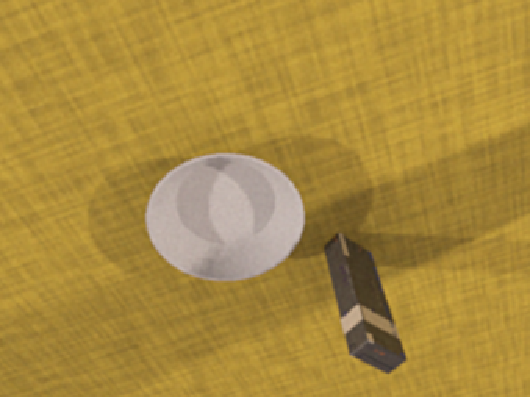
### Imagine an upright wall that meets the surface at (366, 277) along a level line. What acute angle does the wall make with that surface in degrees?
0

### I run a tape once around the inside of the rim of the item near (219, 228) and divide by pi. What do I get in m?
0.093

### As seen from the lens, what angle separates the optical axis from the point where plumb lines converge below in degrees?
34

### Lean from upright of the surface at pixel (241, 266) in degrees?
33

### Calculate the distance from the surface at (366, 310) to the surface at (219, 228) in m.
0.111

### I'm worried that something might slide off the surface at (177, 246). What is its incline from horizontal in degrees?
53

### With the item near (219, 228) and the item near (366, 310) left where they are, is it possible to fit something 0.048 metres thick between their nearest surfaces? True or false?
false

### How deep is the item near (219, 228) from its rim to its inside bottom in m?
0.020

